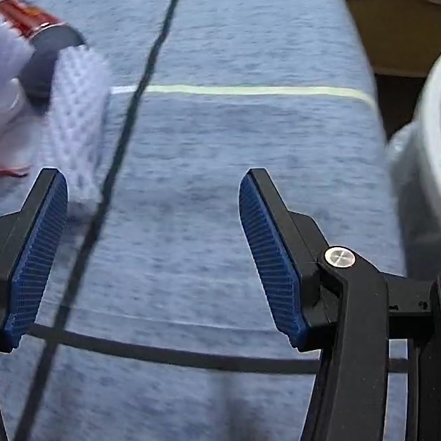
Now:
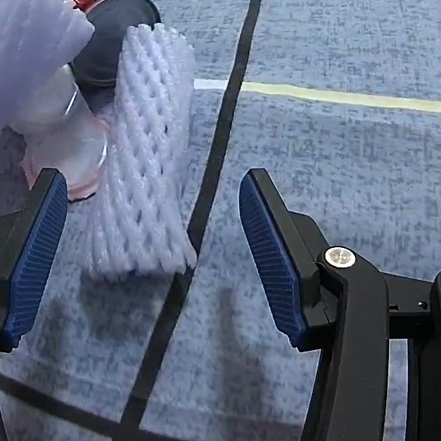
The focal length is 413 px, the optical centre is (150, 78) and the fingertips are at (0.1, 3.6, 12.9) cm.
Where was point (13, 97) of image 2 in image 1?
out of view
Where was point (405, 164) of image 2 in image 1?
[271, 133]
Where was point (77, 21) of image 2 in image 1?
[21, 44]
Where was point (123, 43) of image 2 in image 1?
[56, 61]
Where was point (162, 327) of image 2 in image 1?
[82, 254]
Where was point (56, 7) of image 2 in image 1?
[5, 34]
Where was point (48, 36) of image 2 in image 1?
[0, 56]
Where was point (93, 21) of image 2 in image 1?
[34, 46]
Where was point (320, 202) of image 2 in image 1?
[199, 162]
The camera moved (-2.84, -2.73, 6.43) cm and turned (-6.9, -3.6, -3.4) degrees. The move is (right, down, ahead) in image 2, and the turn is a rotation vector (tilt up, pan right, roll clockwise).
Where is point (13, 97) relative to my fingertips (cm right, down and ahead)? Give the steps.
Match in image 1: out of view, so can't triangulate
Depth by eye ≈ 15.4 cm
Right of the camera ≈ -5.3 cm
Down from the camera ≈ 0.8 cm
Offset = (right, down, depth) - fingertips = (-5.3, 0.8, 15.4) - (0.1, 3.6, 12.9) = (-5.4, -2.8, 2.5) cm
Between the fingers? no
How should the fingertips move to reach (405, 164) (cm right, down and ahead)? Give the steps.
Match in image 1: (271, 133)
Lens distortion: too large to triangulate
Depth by eye ≈ 14.4 cm
Right of the camera ≈ 10.5 cm
Down from the camera ≈ 3.6 cm
Offset = (right, down, depth) - fingertips = (10.5, 3.6, 14.4) - (0.1, 3.6, 12.9) = (10.4, 0.0, 1.5) cm
Between the fingers? no
